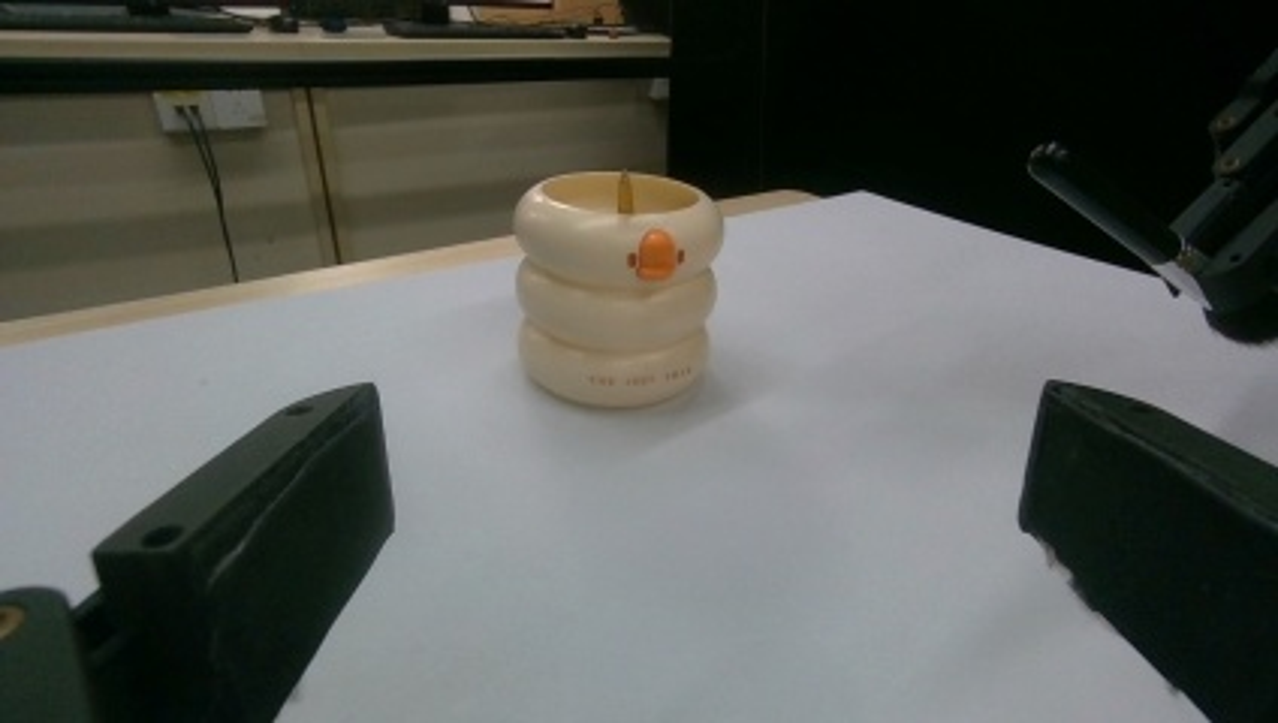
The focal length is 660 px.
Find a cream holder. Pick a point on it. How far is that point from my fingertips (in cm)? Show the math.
Where the fingertips would meet: at (696, 404), depth ≈ 11.4 cm
Cream holder: at (613, 281), depth ≈ 29.0 cm
Ahead = object depth - fingertip depth = 29.0 - 11.4 = 17.6 cm
Right of the fingertips ≈ -2.2 cm
Down from the fingertips ≈ -4.3 cm
Straight-line distance = √(ahead² + right² + down²) = √(17.6² + (-2.2)² + (-4.3)²) = 18.3 cm
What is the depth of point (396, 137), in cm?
145.9
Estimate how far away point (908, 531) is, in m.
0.264
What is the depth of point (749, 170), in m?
1.606
